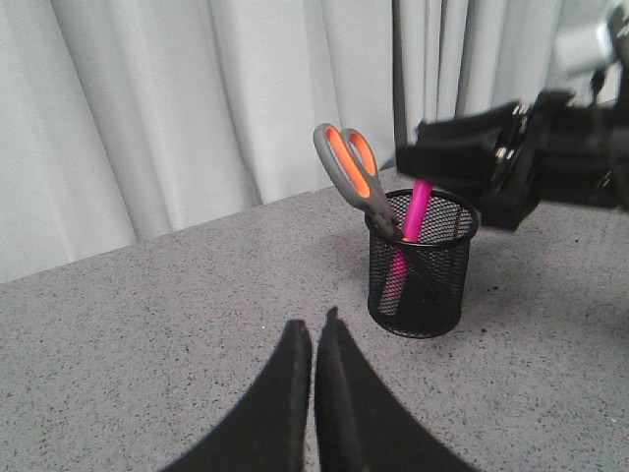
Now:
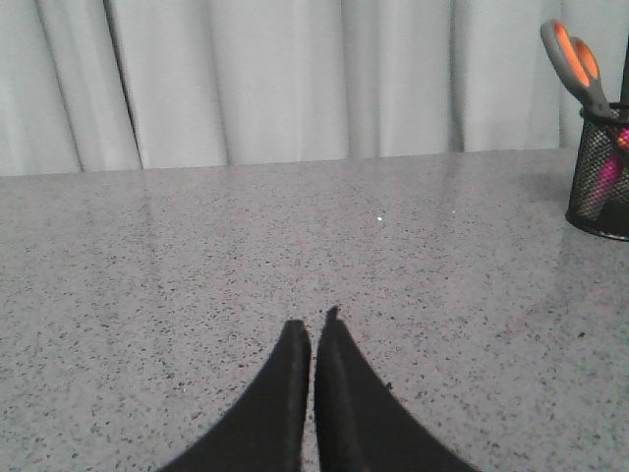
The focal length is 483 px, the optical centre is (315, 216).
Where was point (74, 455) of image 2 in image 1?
out of view
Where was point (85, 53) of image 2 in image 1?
out of view
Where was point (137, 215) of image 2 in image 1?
out of view
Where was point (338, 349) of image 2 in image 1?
on the gripper
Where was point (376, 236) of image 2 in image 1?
[180, 403]
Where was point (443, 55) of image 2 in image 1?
[218, 112]
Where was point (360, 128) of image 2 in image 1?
[139, 203]
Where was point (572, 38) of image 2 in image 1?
[345, 133]
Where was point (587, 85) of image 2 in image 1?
[367, 195]
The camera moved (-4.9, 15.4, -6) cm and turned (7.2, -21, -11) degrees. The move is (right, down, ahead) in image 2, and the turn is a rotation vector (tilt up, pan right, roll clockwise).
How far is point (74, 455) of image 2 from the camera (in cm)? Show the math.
In image 1: out of view, so can't triangulate
Depth by eye ≈ 21.5 cm
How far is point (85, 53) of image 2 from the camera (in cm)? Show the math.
In image 1: out of view, so can't triangulate
Depth by eye ≈ 54.6 cm
